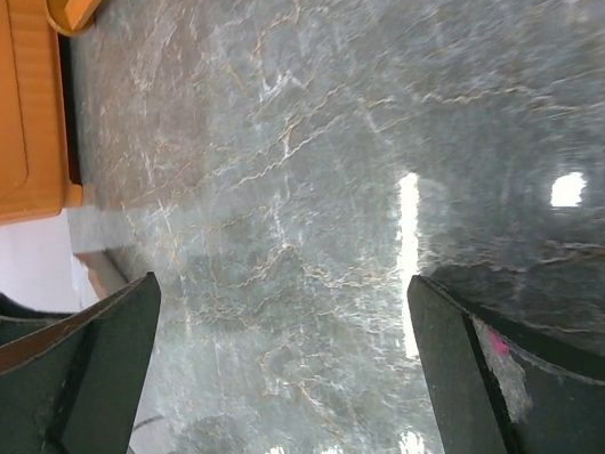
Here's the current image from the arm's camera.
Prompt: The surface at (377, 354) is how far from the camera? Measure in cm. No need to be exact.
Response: 18cm

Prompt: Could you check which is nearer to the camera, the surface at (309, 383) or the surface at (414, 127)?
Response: the surface at (414, 127)

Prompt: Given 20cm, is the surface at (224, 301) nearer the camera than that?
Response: nope

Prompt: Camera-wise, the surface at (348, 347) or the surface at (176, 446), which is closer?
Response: the surface at (348, 347)

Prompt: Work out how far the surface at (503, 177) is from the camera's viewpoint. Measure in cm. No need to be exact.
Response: 12cm

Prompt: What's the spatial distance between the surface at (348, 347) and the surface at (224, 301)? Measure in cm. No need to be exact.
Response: 11cm

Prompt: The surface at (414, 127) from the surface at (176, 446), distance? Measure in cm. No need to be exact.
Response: 38cm

